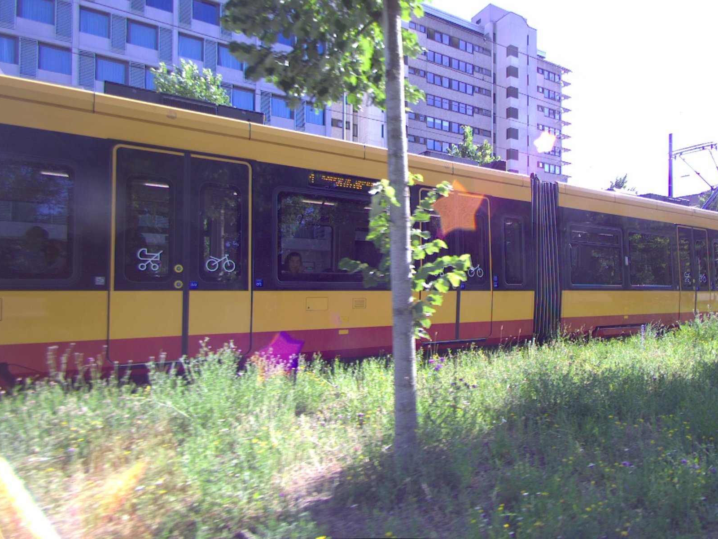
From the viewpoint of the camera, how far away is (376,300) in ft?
21.4

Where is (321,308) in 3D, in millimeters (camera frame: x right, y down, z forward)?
(-511, 512, 6099)

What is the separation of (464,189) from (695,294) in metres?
7.94

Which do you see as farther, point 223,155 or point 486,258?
point 486,258

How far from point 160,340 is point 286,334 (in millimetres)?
1495

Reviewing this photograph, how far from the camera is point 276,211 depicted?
7.22m

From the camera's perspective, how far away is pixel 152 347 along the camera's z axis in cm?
517

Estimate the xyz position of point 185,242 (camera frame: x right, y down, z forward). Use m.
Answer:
(-2.03, -0.31, 5.35)

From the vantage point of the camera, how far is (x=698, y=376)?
5063mm

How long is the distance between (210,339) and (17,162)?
2.56 meters

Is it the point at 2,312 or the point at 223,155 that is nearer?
the point at 2,312

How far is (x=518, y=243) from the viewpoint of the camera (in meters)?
7.97

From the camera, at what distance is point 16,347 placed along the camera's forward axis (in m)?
4.64

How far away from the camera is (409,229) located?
320cm

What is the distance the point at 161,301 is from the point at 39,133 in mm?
2020

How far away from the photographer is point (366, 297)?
6.42 m

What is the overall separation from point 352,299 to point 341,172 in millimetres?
1749

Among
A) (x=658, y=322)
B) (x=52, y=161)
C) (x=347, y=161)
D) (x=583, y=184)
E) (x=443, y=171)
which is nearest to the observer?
(x=52, y=161)

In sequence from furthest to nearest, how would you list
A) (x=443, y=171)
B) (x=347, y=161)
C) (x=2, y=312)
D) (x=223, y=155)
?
(x=443, y=171) > (x=347, y=161) > (x=223, y=155) > (x=2, y=312)

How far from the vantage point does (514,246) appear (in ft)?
26.2

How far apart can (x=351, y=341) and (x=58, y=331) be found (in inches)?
133

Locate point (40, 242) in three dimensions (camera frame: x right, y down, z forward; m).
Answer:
(-3.50, -0.28, 5.12)
